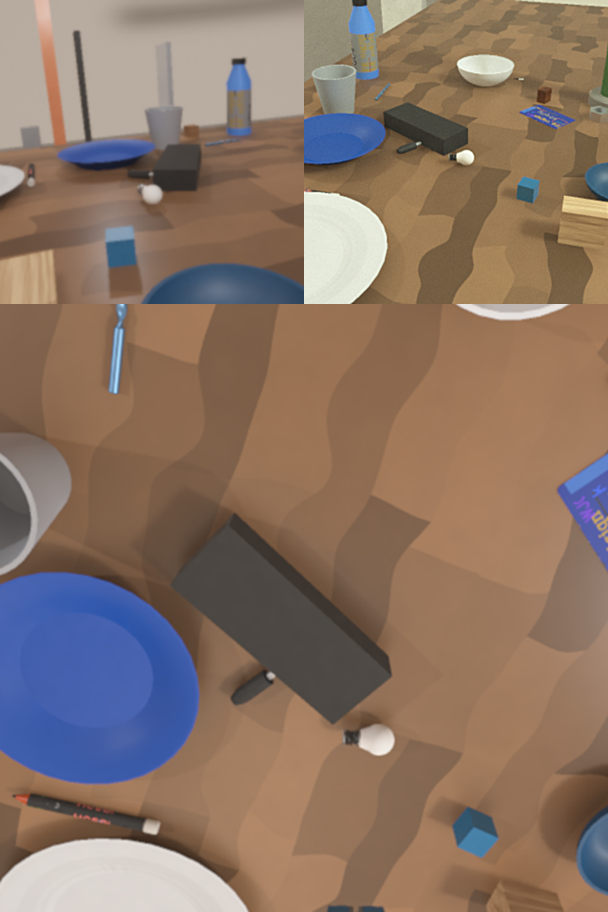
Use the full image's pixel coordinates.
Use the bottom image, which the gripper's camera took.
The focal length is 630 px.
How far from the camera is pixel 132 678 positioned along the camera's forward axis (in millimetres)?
440

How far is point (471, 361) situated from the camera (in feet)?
1.154

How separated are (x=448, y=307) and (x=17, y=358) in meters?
0.243

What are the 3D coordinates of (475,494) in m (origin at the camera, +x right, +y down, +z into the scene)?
(0.105, -0.069, 0.382)

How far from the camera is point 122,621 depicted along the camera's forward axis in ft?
1.377

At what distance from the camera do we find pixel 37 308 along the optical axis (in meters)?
0.350

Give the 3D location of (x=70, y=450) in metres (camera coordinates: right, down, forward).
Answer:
(-0.141, -0.095, 0.381)

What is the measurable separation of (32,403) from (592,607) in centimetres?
37.0

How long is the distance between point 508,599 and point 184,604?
0.214m

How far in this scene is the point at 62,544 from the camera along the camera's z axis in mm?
406

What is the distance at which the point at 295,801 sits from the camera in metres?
0.484

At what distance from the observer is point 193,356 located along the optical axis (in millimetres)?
357

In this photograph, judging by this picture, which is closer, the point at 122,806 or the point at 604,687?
the point at 604,687

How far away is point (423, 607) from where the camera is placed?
1.358 ft

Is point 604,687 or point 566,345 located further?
point 604,687

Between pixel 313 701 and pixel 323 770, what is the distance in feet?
0.275

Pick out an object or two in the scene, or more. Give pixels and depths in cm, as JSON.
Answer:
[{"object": "plug", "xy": [252, 687], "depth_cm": 43.1}, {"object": "cube", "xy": [475, 832], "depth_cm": 46.2}, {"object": "bulb", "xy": [371, 738], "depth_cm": 43.7}, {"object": "cup", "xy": [9, 499], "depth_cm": 39.1}, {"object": "plate", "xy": [80, 679], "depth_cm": 44.2}, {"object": "block", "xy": [282, 620], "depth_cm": 39.1}]
